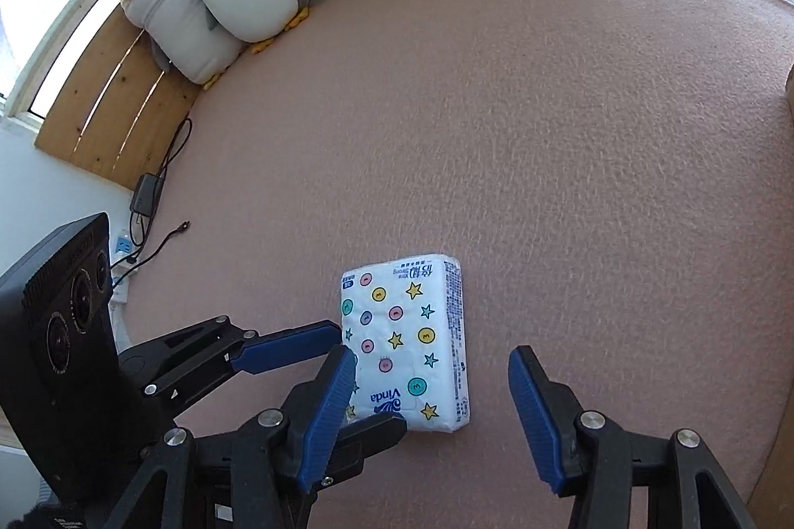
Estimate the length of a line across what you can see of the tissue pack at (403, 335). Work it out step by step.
True size ≈ 7.2 cm
Opposite edges: (399, 259), (409, 429)
Apparent size = √((409 - 399)² + (429 - 259)²) = 170 px
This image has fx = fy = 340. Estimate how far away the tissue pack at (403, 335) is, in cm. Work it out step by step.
Distance from the camera = focal length × true size / apparent size = 340 × 7.2 / 170 = 14.4 cm
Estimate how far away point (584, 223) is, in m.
0.142
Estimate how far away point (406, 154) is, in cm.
19.5
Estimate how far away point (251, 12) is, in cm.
29.8
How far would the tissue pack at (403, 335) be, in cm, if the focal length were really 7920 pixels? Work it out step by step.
Distance from the camera = focal length × true size / apparent size = 7920 × 7.2 / 170 = 335.4 cm
